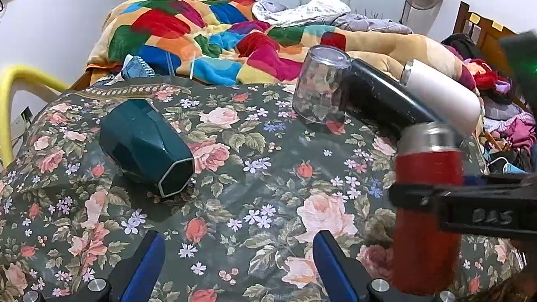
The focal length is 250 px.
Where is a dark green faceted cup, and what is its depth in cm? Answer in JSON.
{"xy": [147, 156], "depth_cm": 20.4}
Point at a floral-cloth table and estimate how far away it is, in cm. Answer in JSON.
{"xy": [239, 192], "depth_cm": 24.2}
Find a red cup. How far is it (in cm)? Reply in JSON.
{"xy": [426, 217], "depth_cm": 13.0}
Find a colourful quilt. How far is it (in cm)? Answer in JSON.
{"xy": [222, 37], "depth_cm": 74.7}
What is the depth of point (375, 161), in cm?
26.5
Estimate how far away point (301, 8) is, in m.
0.879
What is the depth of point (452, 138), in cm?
12.6
